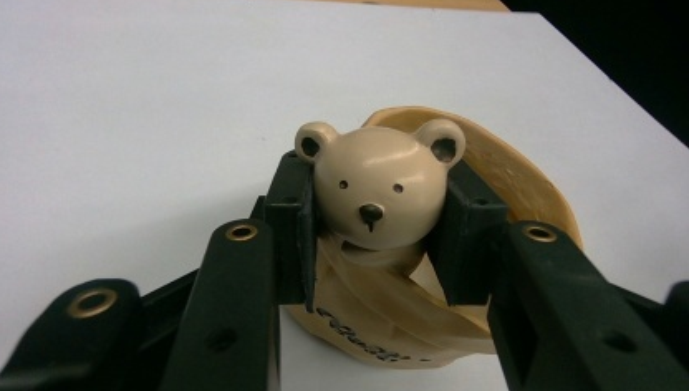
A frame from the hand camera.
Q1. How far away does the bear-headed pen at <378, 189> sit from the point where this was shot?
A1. About 8.5cm

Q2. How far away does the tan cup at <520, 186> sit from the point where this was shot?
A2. About 11.3cm

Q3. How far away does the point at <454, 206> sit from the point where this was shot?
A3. About 8.2cm

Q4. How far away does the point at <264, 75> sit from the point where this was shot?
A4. About 22.6cm

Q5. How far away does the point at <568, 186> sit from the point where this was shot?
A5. About 26.8cm

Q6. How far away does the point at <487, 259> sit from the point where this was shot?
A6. About 8.0cm

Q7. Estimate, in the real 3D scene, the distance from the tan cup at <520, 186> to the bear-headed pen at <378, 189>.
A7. About 5.5cm

